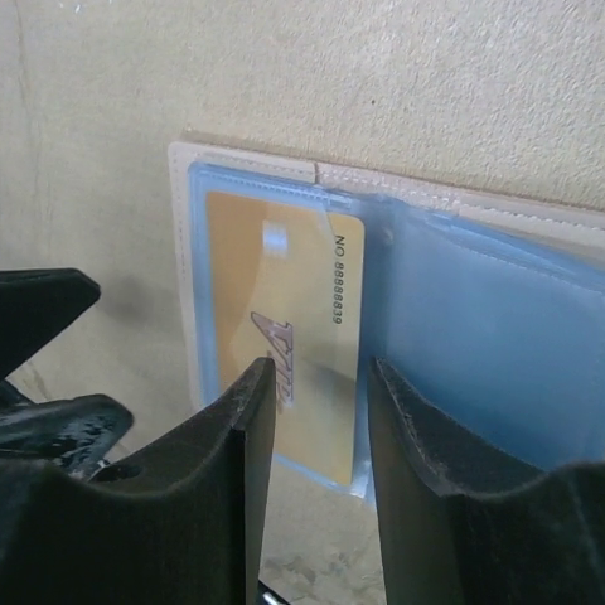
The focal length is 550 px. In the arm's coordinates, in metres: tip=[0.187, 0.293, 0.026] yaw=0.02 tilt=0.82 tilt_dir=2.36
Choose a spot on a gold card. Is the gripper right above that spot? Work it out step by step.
Gold card: pixel (284, 248)
Going straight down, the gripper lands at: (335, 358)
Error right in the image ~ -0.016 m
Error up in the image ~ 0.030 m
Image right, in the arm's axes = (cos(yaw), sin(yaw)) = (cos(0.02), sin(0.02)) = (1.000, 0.020)
Image up, in the arm's axes = (-sin(yaw), cos(yaw)) = (-0.020, 1.000)
Move = error right * image right + error up * image up = -0.016 * (1.000, 0.020) + 0.030 * (-0.020, 1.000) = (-0.017, 0.030) m
Goal = tip + move = (0.187, 0.293) + (-0.017, 0.030) = (0.170, 0.323) m
Length of the move = sqrt((-0.017)**2 + 0.030**2) = 0.034 m
Lined up (within 0.02 m)? 0.034 >= 0.02, so no
